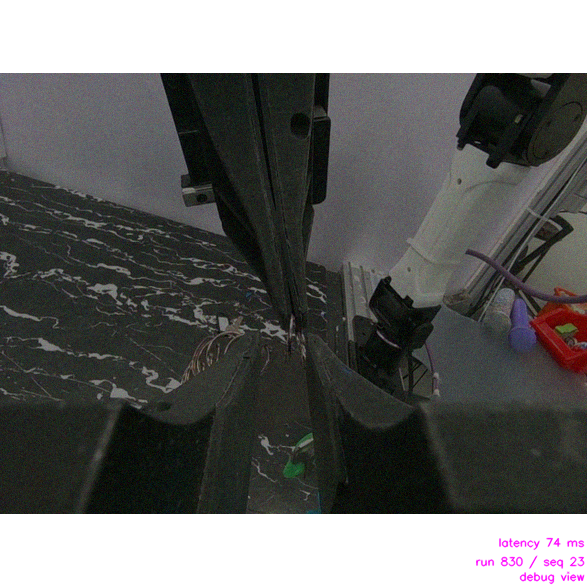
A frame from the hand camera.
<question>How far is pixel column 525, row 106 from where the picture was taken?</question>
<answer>12.9 inches</answer>
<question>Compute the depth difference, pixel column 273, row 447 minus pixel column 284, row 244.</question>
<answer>10.4 inches</answer>
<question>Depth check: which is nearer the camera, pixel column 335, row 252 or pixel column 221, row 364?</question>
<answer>pixel column 221, row 364</answer>
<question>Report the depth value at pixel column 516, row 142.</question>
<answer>13.2 inches</answer>
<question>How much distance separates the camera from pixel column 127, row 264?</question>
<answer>23.1 inches</answer>
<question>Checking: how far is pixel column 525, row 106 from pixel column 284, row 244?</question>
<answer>12.7 inches</answer>
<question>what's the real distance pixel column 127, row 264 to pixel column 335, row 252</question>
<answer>16.9 inches</answer>
